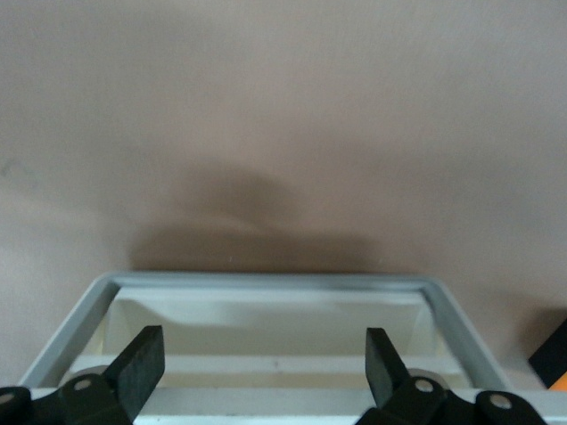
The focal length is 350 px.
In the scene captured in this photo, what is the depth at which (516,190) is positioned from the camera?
0.835 feet

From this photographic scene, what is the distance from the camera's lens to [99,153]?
250mm

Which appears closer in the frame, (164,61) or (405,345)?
(164,61)

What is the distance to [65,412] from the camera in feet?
0.303

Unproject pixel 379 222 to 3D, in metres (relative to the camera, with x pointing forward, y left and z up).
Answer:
(0.270, -0.075, -0.008)

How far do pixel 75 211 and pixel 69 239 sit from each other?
2.8 cm

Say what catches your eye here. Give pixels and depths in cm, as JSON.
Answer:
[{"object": "open white drawer", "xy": [267, 282], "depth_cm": 28.1}]

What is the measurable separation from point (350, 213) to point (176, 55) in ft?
0.536

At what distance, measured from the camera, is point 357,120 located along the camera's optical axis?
0.770 feet

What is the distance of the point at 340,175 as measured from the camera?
9.95 inches

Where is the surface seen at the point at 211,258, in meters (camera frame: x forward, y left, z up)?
(0.290, 0.060, -0.039)

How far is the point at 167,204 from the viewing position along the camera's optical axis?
26.8cm

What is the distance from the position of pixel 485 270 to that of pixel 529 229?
47mm

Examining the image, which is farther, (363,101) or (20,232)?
(20,232)

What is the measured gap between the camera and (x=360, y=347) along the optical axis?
299mm

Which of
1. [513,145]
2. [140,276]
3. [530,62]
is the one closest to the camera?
[530,62]

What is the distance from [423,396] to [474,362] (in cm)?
15.5

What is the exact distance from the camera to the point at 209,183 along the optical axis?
25.9cm
